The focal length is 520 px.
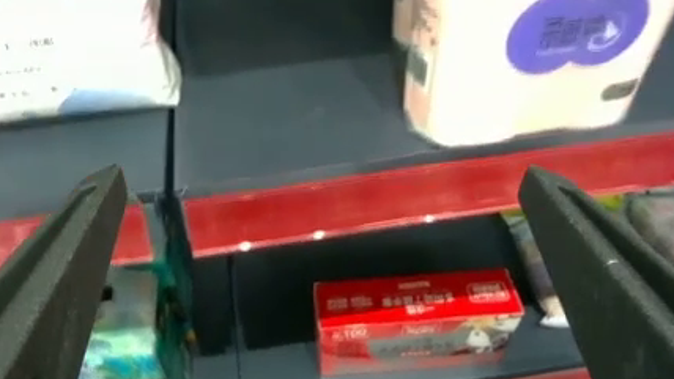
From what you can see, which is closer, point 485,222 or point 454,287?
point 454,287

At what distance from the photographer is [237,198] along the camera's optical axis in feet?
1.083

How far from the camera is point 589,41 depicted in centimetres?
32.1

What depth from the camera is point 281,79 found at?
0.417m

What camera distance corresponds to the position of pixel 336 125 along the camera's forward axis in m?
0.376

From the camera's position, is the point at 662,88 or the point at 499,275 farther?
the point at 499,275

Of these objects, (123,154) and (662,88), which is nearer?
(123,154)

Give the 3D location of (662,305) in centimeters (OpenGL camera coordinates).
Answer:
(5.4, -2.0, -9.1)

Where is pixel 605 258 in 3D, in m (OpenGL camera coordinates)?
(0.050, -0.013, -0.100)

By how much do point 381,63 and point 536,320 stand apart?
18.69 inches

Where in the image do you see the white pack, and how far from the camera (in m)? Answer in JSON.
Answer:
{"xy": [540, 14], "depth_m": 0.302}

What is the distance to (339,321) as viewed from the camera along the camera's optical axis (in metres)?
0.587

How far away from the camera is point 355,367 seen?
652mm

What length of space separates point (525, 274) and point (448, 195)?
47.1cm

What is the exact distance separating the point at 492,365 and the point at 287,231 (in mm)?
456

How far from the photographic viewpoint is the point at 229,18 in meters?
0.487

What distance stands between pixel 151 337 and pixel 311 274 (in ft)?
1.007

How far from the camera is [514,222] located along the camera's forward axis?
31.82 inches
